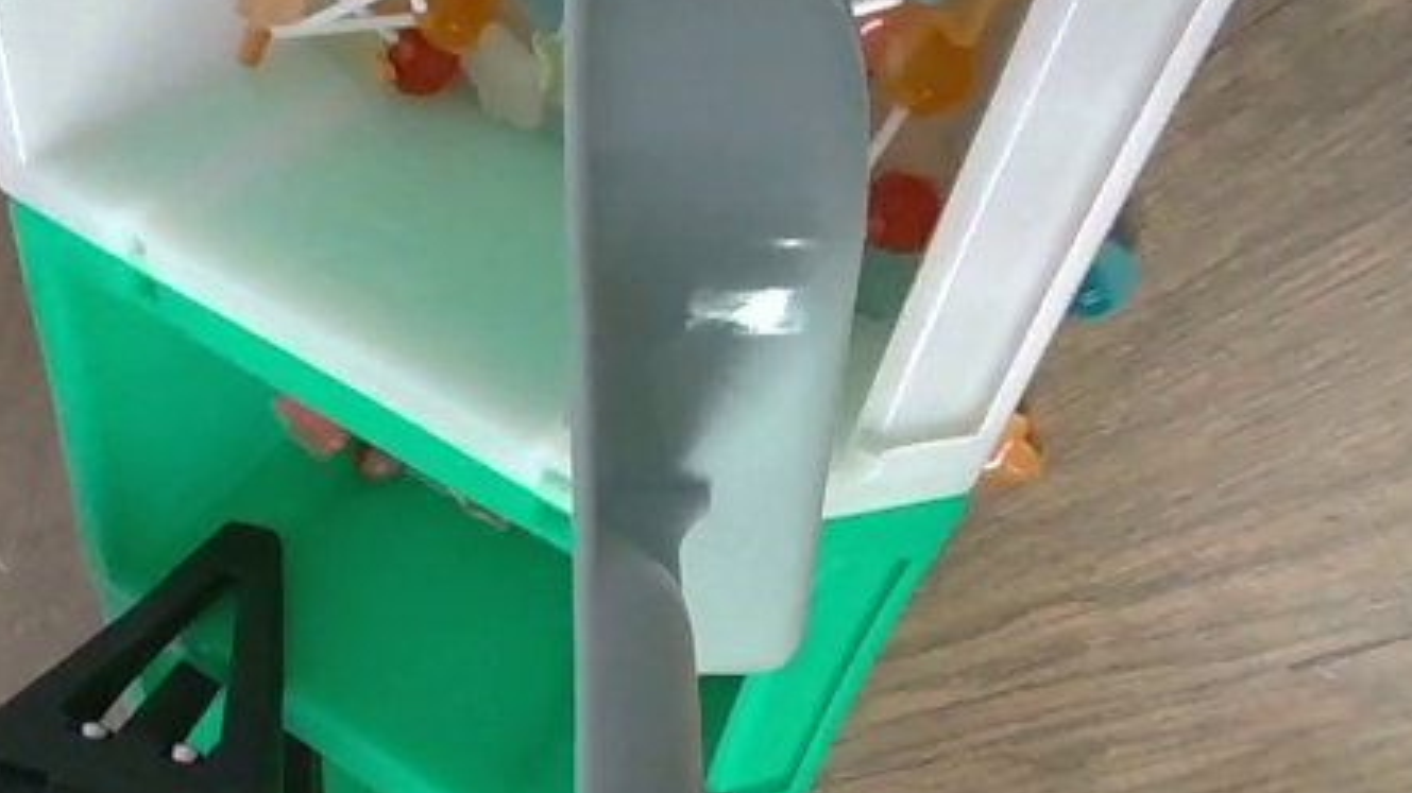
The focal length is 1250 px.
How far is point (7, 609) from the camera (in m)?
0.60
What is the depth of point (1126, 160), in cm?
16.3
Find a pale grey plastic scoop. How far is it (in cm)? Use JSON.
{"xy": [712, 52], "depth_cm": 10.0}
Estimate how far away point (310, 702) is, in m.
0.29
